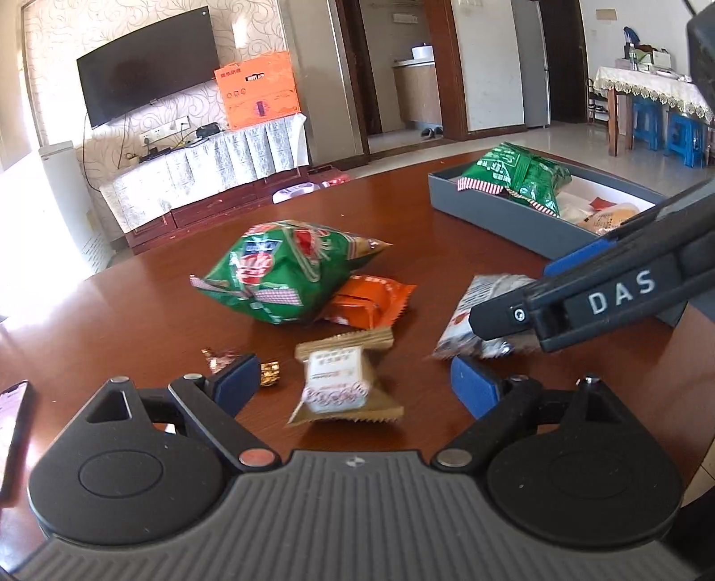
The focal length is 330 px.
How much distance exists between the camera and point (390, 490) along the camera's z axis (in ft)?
0.17

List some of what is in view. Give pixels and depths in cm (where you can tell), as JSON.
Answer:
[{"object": "green chip bag", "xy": [286, 268], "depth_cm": 21.4}, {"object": "orange packet", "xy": [371, 304], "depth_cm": 22.0}, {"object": "grey box", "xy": [492, 219], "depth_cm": 30.5}, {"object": "phone", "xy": [14, 429]}, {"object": "gold-brown packet", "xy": [344, 380], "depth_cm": 13.5}]

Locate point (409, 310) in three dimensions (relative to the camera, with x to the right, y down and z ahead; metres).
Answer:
(0.038, 0.023, 0.242)

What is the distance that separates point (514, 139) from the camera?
257.0 cm

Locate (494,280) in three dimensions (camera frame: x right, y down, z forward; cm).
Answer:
(9.0, 0.1, 20.8)

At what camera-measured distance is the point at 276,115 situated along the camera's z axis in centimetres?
163.8

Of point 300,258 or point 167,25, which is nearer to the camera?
point 300,258

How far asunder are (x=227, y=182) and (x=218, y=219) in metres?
0.23

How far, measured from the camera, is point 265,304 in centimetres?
21.7

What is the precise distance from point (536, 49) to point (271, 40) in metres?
2.71

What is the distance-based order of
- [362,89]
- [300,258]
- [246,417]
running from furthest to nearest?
1. [362,89]
2. [300,258]
3. [246,417]

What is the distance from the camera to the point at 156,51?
1.40 m

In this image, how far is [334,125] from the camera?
2158 millimetres

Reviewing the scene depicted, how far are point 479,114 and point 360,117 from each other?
46.29 inches

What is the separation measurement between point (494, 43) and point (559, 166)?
3.03m

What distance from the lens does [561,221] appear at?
229 millimetres

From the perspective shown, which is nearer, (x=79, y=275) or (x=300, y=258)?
(x=300, y=258)

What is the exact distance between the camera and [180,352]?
9.45 inches
